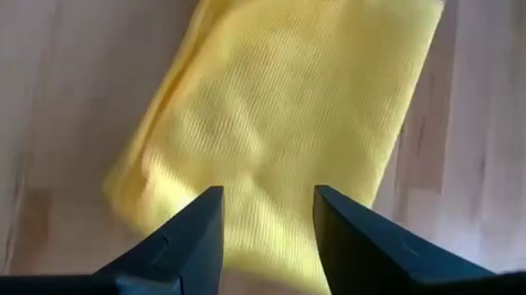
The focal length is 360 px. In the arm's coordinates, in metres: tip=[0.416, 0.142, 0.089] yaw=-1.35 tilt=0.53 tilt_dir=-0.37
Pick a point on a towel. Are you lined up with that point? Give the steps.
Towel: at (288, 105)
Going straight down, the gripper lands at: (204, 184)
Error right in the image ≈ 0.046 m
Error up in the image ≈ 0.045 m
Image right, in the arm's axes = (cos(yaw), sin(yaw)) = (cos(-1.35), sin(-1.35)) = (0.219, -0.976)
Image up, in the arm's axes = (-sin(yaw), cos(yaw)) = (0.976, 0.219)
Move = error right · image right + error up · image up = 0.046 · (0.219, -0.976) + 0.045 · (0.976, 0.219) = (0.054, -0.035) m
Goal = tip + move = (0.416, 0.142) + (0.054, -0.035) = (0.470, 0.107) m
Length of the move = √(0.054² + (-0.035)²) = 0.064 m
Lined up (within 0.02 m)? 0.064 ≥ 0.02, so no
